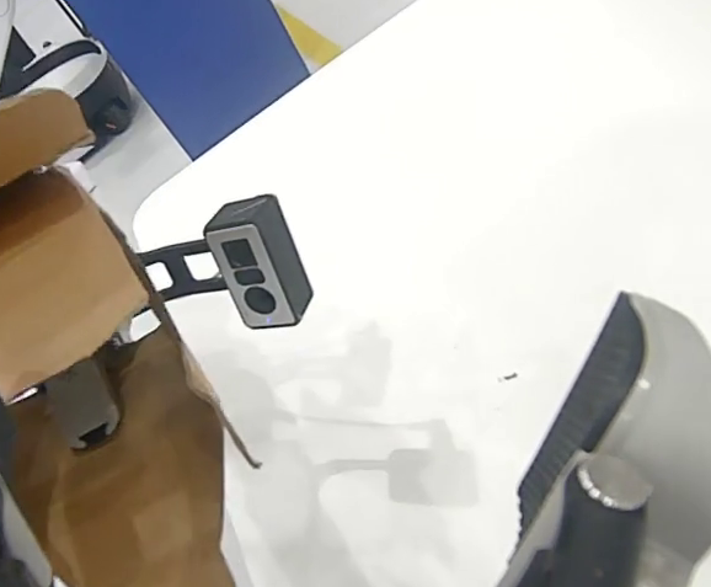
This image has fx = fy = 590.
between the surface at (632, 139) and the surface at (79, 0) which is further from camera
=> the surface at (79, 0)
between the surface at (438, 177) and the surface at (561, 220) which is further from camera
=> the surface at (438, 177)
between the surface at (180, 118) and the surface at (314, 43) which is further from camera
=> the surface at (314, 43)
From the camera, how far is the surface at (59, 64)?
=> around 7.8 feet
